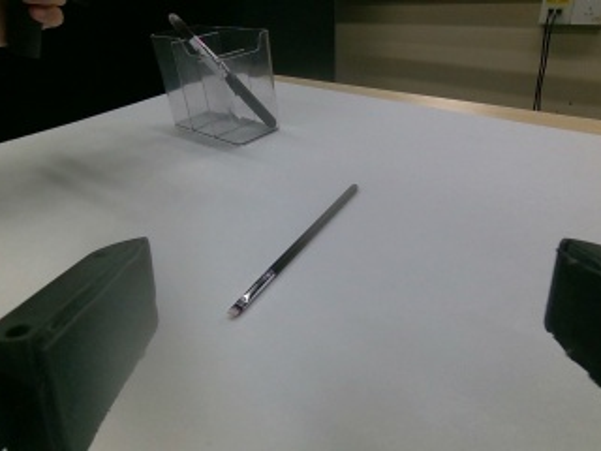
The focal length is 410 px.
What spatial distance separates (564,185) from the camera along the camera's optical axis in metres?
0.29

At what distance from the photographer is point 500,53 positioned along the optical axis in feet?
4.38

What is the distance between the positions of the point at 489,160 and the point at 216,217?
8.94 inches

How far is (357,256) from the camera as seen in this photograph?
0.25 metres

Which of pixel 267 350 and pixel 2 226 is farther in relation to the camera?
pixel 2 226

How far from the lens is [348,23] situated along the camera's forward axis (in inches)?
63.95

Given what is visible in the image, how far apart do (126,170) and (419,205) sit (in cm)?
27.8

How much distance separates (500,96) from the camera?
1.40m

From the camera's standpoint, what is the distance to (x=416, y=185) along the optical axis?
31.5 centimetres

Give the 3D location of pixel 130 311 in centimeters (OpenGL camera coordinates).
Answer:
(-3.2, -1.6, -7.7)

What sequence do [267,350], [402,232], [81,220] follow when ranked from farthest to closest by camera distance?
[81,220] > [402,232] > [267,350]

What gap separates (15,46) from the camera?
34.6cm

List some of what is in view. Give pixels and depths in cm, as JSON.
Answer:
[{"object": "brush", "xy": [295, 248], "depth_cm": 25.9}, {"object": "dark pen", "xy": [222, 66], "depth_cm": 37.7}]

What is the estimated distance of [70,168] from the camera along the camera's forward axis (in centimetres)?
41.5

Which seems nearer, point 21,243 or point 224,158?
point 21,243

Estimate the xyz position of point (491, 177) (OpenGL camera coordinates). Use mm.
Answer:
(148, 37, -311)

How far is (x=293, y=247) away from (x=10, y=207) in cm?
26.4

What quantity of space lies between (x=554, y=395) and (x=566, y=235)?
0.12 meters
